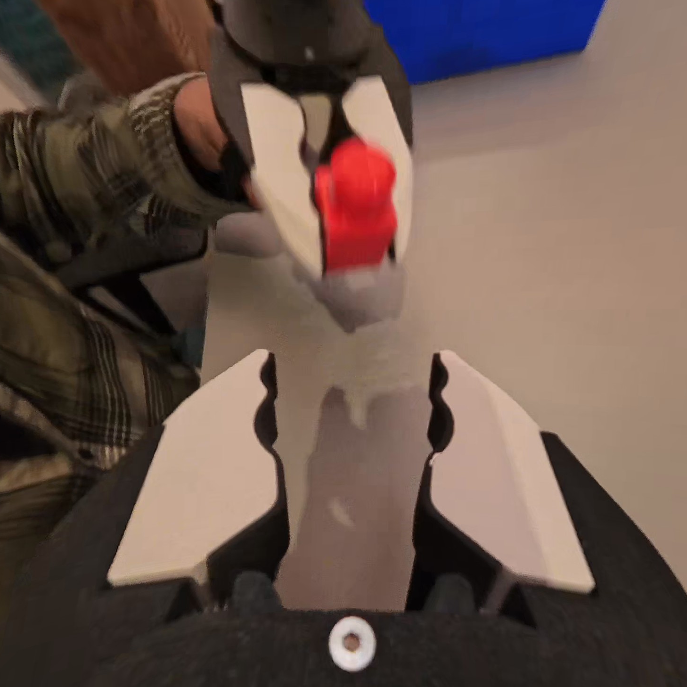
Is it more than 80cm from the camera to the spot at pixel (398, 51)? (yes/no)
No.

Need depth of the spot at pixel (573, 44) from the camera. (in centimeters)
41.1cm.

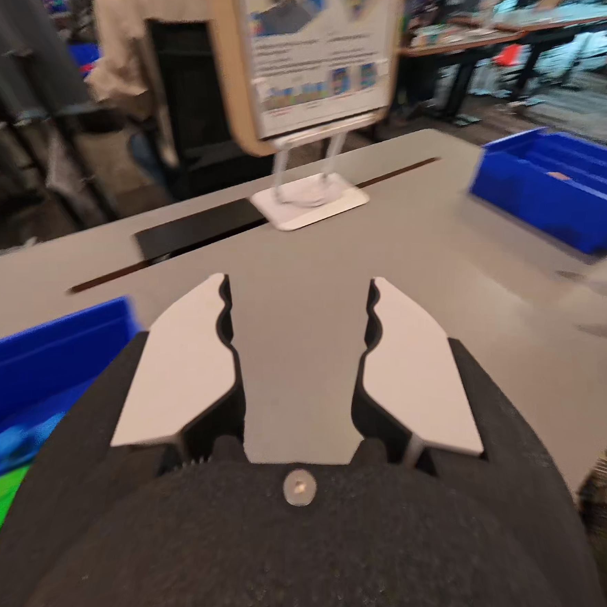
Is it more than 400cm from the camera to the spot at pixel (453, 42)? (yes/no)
No.

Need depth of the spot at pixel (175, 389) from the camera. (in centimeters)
7.1cm.

